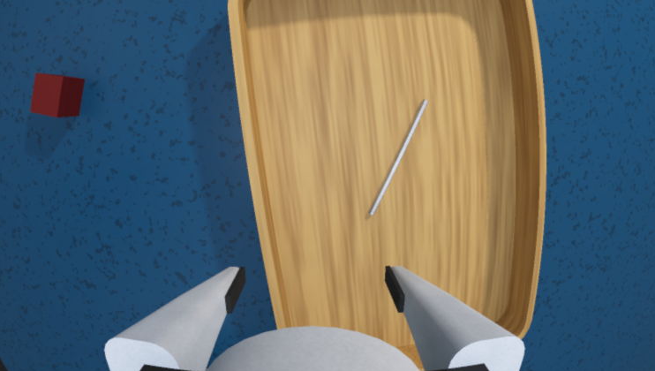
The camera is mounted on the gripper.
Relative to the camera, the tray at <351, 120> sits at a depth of 227 millimetres.
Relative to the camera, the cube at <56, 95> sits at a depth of 184 millimetres.
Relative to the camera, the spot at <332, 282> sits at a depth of 250 millimetres.
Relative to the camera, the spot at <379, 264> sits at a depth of 249 millimetres.
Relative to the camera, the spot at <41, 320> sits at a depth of 247 millimetres.
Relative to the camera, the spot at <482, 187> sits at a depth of 242 millimetres.
